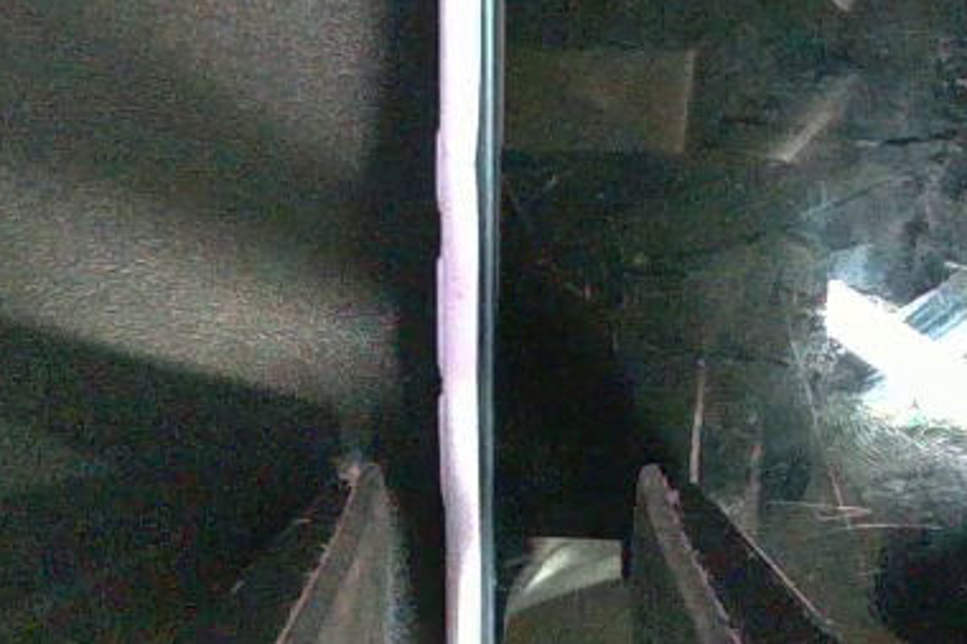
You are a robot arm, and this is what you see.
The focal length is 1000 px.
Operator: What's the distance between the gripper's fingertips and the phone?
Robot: approx. 60 millimetres
